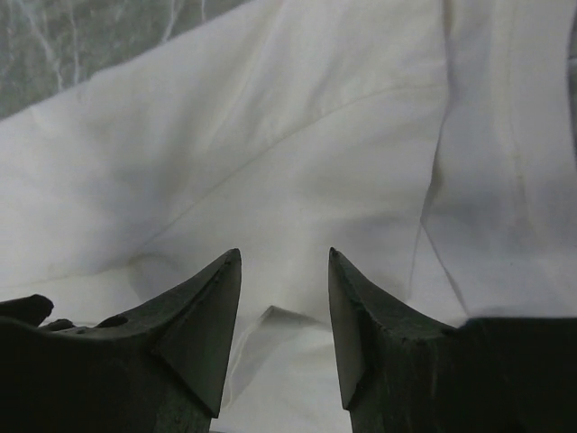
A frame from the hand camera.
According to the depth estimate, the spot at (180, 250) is 0.240 m from the camera.
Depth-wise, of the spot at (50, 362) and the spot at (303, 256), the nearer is the spot at (50, 362).
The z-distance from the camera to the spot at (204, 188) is 0.223 m.
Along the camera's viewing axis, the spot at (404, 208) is 0.186 m out.
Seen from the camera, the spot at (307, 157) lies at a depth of 0.196 m.
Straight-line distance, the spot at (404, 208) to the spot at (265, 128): 0.088 m.
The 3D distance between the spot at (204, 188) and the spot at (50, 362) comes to 0.188 m.
